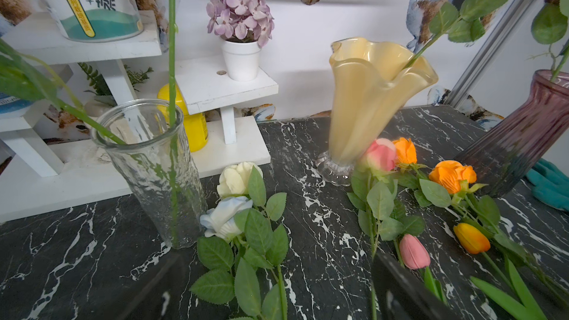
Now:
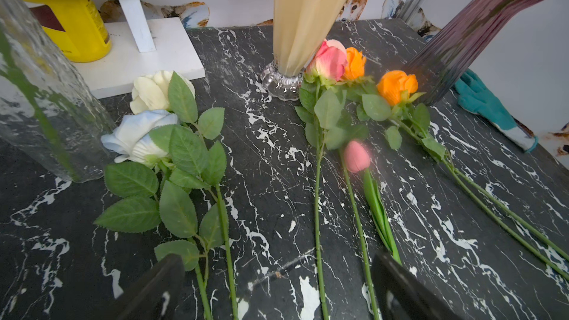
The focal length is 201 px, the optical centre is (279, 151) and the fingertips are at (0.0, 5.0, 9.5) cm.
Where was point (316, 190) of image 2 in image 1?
[372, 284]
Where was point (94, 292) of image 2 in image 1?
out of view
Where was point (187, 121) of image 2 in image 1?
[259, 204]
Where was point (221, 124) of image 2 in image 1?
[283, 207]
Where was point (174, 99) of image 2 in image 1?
[251, 187]
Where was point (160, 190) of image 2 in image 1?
[235, 266]
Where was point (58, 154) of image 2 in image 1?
[171, 226]
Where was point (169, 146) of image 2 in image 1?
[245, 227]
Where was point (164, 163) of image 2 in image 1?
[239, 240]
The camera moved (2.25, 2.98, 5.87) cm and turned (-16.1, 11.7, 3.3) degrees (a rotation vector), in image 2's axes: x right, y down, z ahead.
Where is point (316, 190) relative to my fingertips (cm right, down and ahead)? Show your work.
Same point in image 1: (372, 284)
Lens distortion: small, but non-square pixels can throw off triangulation
Depth ≈ 27.8 cm
Right of the camera ≈ 5.2 cm
Down from the camera ≈ 5.1 cm
From the fingertips = (right, down, depth) - fingertips = (5.2, 5.1, 27.8) - (0.0, 5.0, 9.5) = (5.2, 0.1, 18.3) cm
Between the fingers? no
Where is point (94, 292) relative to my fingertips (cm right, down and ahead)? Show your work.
Same point in image 1: out of view, so can't triangulate
Depth ≈ 19.0 cm
Right of the camera ≈ -17.6 cm
Down from the camera ≈ 12.7 cm
From the fingertips = (right, down, depth) - fingertips = (-17.6, 12.7, 19.0) - (0.0, 5.0, 9.5) = (-17.6, 7.7, 9.5) cm
Between the fingers? no
